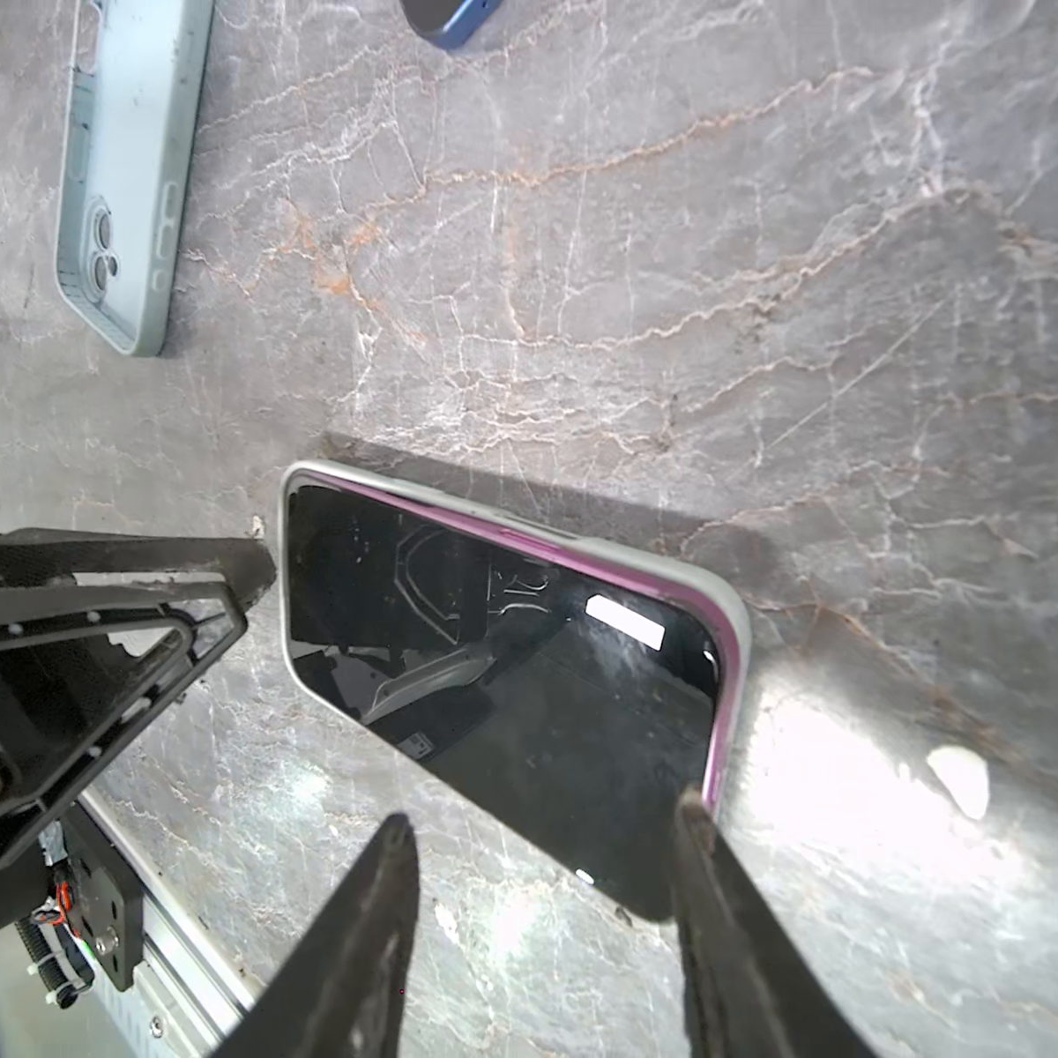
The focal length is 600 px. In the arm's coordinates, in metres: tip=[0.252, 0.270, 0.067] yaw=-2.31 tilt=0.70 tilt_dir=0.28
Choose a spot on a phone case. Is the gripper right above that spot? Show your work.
Phone case: pixel (133, 97)
Going straight down, the gripper lands at: (658, 726)
Gap right in the image ≈ -0.222 m
Gap up in the image ≈ 0.182 m
Image right, in the arm's axes = (cos(yaw), sin(yaw)) = (cos(-2.31), sin(-2.31)) = (-0.674, -0.739)
Image up, in the arm's axes = (-sin(yaw), cos(yaw)) = (0.739, -0.674)
Move = gap right × image right + gap up × image up = -0.222 × (-0.674, -0.739) + 0.182 × (0.739, -0.674) = (0.284, 0.041) m
Target = tip + move = (0.252, 0.270) + (0.284, 0.041) = (0.536, 0.311) m
Distance to move = √(0.284² + 0.041²) = 0.287 m
Lined up (within 0.02 m)? 0.287 ≥ 0.02, so no
